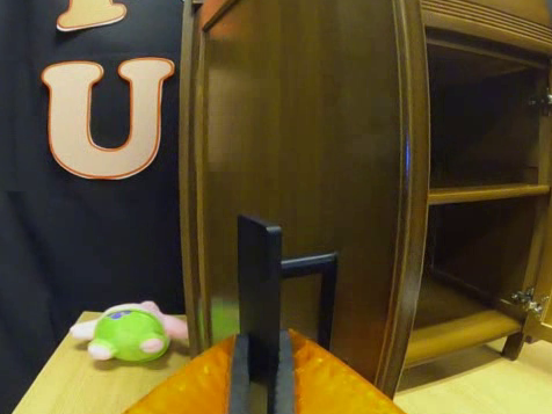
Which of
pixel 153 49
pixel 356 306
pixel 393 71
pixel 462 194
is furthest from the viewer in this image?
pixel 153 49

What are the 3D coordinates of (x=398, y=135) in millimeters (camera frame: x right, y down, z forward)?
(43, -28, 123)

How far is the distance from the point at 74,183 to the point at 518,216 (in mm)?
956

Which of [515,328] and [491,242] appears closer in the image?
[515,328]

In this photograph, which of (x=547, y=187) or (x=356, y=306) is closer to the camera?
(x=356, y=306)

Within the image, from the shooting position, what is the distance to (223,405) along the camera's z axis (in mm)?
90

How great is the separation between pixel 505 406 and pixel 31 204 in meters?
1.104

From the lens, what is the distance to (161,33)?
0.771 metres

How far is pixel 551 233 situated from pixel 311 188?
1.737 feet

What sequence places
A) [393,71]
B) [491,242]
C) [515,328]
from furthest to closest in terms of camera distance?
[491,242] > [515,328] > [393,71]

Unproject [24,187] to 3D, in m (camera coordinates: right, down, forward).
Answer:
(-0.626, -0.039, 0.775)

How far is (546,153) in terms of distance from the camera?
1.580ft

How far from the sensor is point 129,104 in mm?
782

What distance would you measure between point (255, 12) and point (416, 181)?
191mm

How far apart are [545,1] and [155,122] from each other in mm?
860

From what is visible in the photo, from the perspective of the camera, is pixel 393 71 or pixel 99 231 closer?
pixel 393 71

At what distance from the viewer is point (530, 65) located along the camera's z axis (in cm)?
43.3

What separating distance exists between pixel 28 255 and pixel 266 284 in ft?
3.108

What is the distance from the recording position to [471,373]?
0.557 m

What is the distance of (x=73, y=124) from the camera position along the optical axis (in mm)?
760

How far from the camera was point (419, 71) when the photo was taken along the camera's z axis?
0.118 meters

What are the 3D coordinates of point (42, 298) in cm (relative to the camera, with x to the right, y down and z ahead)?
(-62.4, 30.2, 83.8)

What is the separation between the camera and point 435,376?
0.570m
